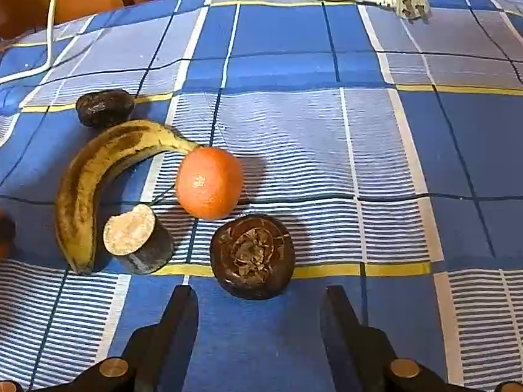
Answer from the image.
[INFO] depth order the round orange seen at [209, 176] vs the dark wrinkled fruit seen at [103, 108] - farther: the dark wrinkled fruit
[INFO] lens-to-brown-spotted yellow banana distance: 9.7 in
[INFO] Euclidean the dark wrinkled fruit seen at [103, 108]–the brown-spotted yellow banana seen at [123, 145]: 1.8 in
